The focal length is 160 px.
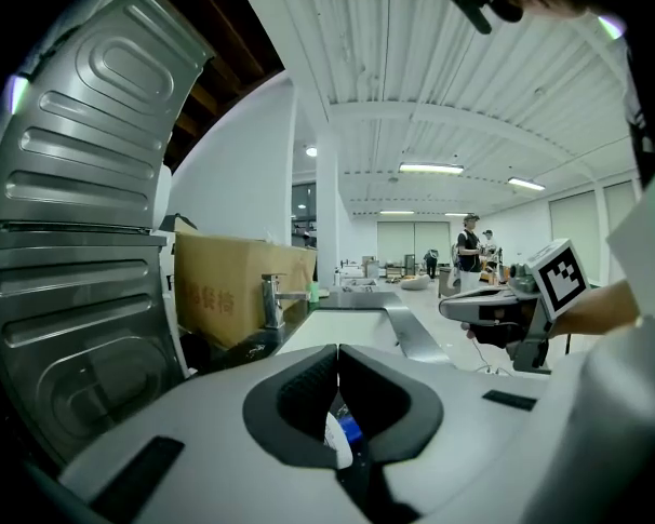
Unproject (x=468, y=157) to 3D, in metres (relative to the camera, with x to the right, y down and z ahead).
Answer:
(2.553, -1.940, 2.091)

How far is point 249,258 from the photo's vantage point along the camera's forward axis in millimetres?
521

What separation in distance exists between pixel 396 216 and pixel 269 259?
486.4 centimetres

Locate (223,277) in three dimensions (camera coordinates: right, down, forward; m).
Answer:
(-0.374, 0.053, 0.532)

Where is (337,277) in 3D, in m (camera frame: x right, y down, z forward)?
(0.092, 0.138, 1.468)

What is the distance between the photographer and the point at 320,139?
74.72 inches

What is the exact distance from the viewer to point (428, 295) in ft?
11.826

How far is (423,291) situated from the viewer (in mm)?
3991

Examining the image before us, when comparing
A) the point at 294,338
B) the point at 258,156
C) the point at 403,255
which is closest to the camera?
the point at 294,338

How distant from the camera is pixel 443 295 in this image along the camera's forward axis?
3.052 metres

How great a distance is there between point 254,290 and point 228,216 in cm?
99.8

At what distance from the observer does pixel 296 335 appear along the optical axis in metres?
0.476

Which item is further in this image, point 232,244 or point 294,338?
point 232,244

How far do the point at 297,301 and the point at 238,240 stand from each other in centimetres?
40.2

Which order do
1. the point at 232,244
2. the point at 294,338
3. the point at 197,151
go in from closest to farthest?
the point at 294,338 → the point at 232,244 → the point at 197,151

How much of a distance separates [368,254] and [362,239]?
48.7 cm

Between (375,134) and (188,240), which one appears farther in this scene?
(375,134)

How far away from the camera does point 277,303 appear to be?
0.480m

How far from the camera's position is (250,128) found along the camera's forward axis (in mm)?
1167

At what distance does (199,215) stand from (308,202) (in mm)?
3185

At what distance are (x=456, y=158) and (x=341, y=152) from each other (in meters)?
2.170

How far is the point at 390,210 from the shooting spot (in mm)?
4464

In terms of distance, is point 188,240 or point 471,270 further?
point 471,270
